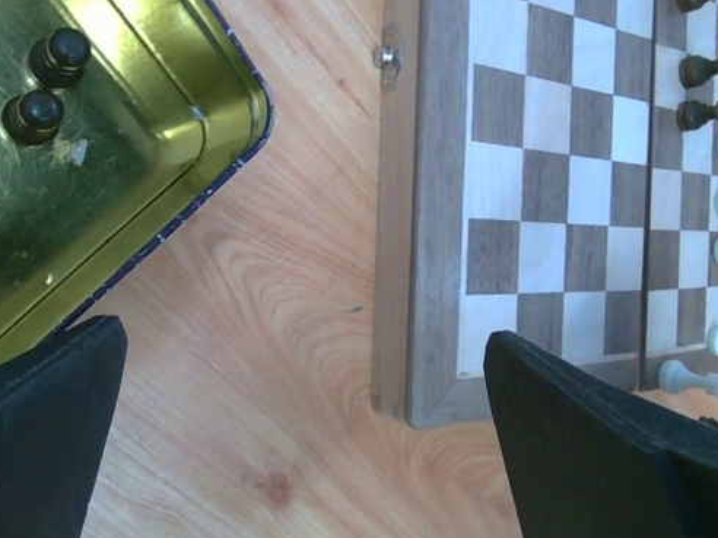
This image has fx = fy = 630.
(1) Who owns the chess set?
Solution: I can't tell from the photo who owns it.
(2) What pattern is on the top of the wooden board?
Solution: It has a checkered pattern of alternating light and dark squares.
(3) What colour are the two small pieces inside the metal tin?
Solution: They are both very dark, close to black.
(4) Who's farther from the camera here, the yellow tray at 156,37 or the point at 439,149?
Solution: The point at 439,149 is further.
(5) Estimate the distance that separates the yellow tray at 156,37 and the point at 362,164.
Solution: The distance is about 0.096 m.
